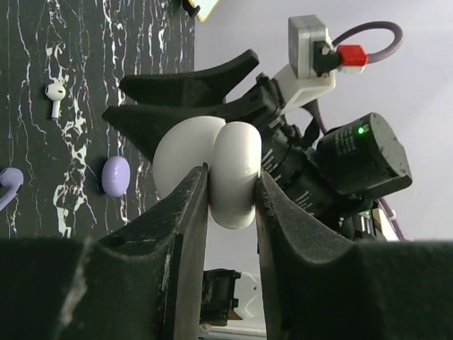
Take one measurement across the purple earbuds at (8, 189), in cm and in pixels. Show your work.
Physical size ~ 2.8 cm
Opposite edges: (6, 205), (13, 167)
Size in the image = sqrt((13 - 6)**2 + (205 - 167)**2) = 39 px
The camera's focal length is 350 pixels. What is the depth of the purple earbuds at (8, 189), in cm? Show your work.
Depth = focal length * physical size / size in the image = 350 * 2.8 / 39 = 25.1 cm
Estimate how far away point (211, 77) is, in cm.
30.6
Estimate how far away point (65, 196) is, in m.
0.346
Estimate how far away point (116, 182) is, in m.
0.416
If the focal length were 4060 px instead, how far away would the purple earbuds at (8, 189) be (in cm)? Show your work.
Depth = focal length * physical size / size in the image = 4060 * 2.8 / 39 = 291.5 cm
